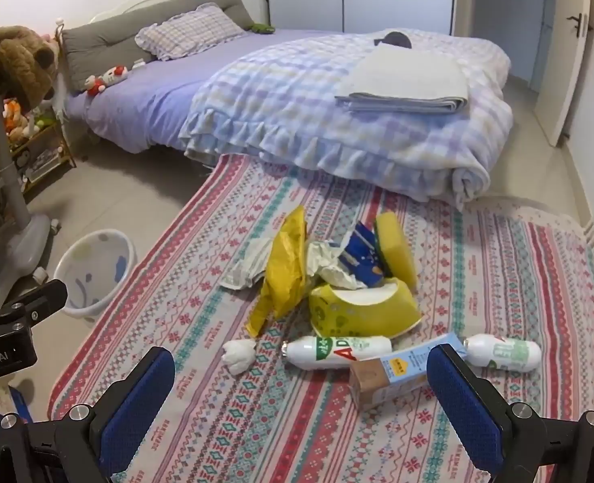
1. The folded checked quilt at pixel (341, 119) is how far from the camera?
The folded checked quilt at pixel (341, 119) is at a depth of 440 mm.
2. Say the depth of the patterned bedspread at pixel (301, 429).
The patterned bedspread at pixel (301, 429) sits 238 mm from the camera.
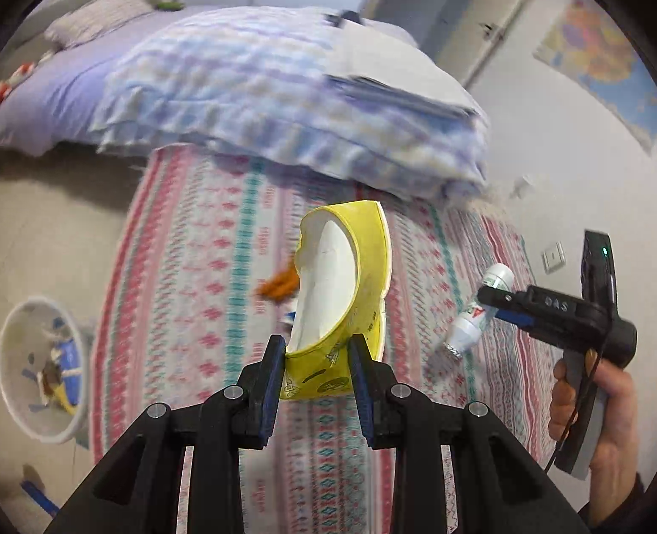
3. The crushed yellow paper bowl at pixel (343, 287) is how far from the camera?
The crushed yellow paper bowl at pixel (343, 287) is at a depth of 121 mm.
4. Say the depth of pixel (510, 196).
Pixel (510, 196) sits 942 mm from the camera.
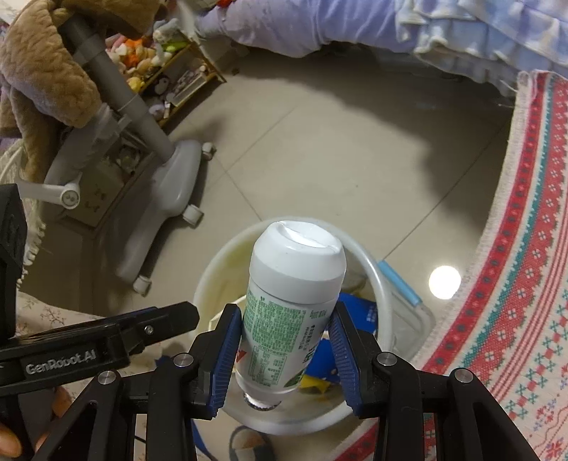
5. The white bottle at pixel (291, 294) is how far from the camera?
The white bottle at pixel (291, 294) is at a depth of 87 mm.
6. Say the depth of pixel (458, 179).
Pixel (458, 179) sits 463 mm from the camera.
